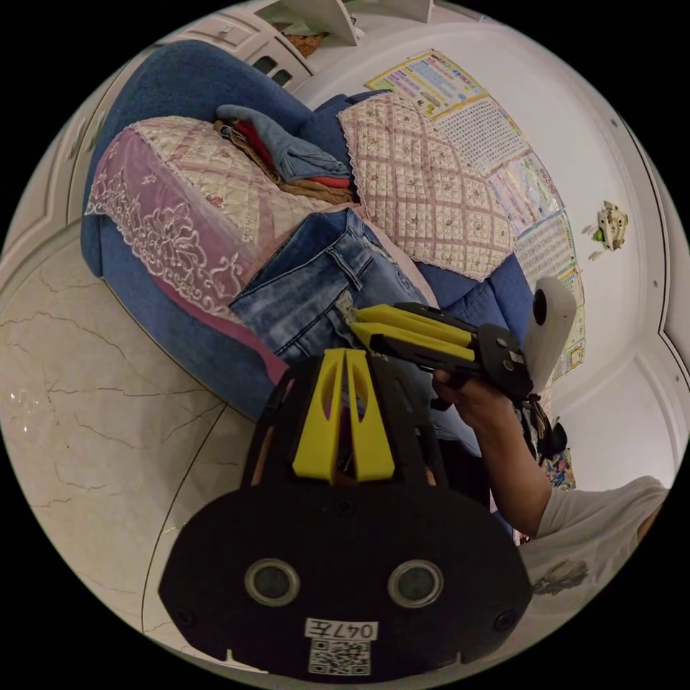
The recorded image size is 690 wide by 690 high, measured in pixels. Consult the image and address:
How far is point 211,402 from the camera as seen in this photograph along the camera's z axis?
0.546 metres

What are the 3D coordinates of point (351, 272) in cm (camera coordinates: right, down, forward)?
(0.3, -10.3, 25.8)

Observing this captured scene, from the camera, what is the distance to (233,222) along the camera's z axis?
18.7 centimetres

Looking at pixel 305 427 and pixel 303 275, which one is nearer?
pixel 305 427

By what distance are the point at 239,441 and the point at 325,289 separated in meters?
0.591

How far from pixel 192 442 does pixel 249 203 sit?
24.15 inches

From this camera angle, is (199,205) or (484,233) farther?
(484,233)

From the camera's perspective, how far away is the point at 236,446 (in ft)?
1.780

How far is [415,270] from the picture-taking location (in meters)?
0.718

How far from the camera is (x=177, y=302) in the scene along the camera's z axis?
23.2 centimetres

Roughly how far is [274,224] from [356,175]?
0.571m

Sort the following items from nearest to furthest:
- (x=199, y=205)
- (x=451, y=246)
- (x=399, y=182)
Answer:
(x=199, y=205)
(x=399, y=182)
(x=451, y=246)

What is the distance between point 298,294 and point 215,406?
22.27 inches

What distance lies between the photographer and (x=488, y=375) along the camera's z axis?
0.141 m

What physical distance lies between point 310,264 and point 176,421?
0.594 meters

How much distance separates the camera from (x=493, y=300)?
0.846 metres

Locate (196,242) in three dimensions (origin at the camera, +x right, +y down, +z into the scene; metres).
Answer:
(-0.176, -0.124, 0.174)

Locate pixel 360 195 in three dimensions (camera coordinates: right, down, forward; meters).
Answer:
(0.039, -0.555, 0.601)

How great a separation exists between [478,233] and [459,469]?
868 millimetres

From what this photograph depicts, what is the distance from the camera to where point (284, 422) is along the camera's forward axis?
7.5 centimetres

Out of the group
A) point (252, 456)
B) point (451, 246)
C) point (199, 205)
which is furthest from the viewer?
point (451, 246)

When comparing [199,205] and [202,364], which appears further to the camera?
[202,364]

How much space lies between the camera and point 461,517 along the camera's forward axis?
4.2 cm
